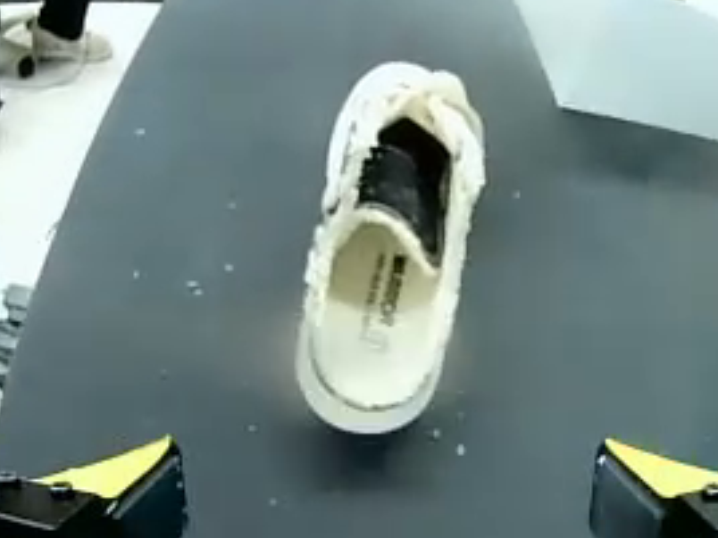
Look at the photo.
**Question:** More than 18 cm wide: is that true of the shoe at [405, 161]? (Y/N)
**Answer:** N

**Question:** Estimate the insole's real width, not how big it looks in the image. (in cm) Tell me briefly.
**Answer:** The insole measures 5.7 cm across.

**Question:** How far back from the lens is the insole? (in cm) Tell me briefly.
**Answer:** From the lens, the insole is about 29.5 cm away.

